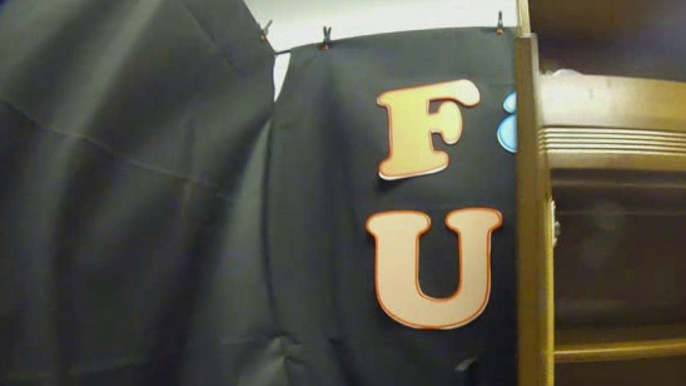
[request] what depth is point (383,199) at
Report lengths in cm.
[reply] 101.8 cm
[request] Looking at this photo, what's the depth of point (406,357)? Report lengths in cm.
[reply] 91.2 cm
[request] Compare point (338,355) with point (598,177): which one is closer to the camera?
[reply] point (598,177)
